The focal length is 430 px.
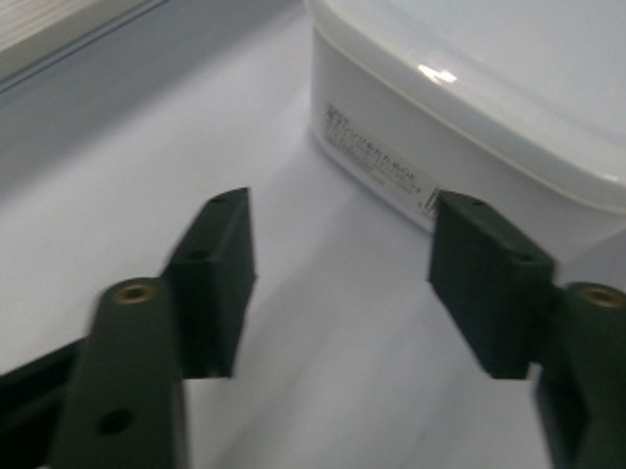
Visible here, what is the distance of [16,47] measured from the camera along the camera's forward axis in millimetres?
157

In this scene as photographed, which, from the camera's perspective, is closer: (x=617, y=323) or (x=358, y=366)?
(x=617, y=323)

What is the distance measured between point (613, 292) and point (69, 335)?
0.139 meters

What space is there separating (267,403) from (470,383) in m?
0.062

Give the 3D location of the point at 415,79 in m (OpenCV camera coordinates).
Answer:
(0.024, -0.037, 0.100)

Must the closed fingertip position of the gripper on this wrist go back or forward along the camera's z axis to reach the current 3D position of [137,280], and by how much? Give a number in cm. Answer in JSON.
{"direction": "back", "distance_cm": 3.3}

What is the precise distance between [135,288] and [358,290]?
0.262 feet

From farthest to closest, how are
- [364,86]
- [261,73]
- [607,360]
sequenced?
1. [261,73]
2. [364,86]
3. [607,360]

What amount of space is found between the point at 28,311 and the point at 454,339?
133mm

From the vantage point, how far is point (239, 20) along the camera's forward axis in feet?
0.629

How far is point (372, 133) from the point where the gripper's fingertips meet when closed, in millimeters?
39

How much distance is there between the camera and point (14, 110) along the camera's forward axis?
162mm

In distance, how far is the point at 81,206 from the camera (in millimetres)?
147

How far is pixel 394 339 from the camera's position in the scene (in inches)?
5.26

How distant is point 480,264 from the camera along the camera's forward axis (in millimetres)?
86

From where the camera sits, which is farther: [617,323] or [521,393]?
[521,393]

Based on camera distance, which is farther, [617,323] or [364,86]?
[364,86]

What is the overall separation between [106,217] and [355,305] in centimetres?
8.9

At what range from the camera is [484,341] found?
0.278 ft

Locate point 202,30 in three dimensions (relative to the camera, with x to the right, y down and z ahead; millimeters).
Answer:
(-49, -91, 188)

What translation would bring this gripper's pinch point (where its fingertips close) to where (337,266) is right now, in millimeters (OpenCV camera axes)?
(-2, 9, 31)

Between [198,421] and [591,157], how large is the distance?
0.390ft

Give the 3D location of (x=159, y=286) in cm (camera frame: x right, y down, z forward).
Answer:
(-2.7, 0.9, 7.5)

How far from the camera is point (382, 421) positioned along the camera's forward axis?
0.402ft

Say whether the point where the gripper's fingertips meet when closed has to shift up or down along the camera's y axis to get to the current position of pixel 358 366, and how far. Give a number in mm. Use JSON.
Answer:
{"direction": "down", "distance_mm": 38}

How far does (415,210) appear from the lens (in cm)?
14.3

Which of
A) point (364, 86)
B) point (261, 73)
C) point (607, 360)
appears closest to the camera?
point (607, 360)
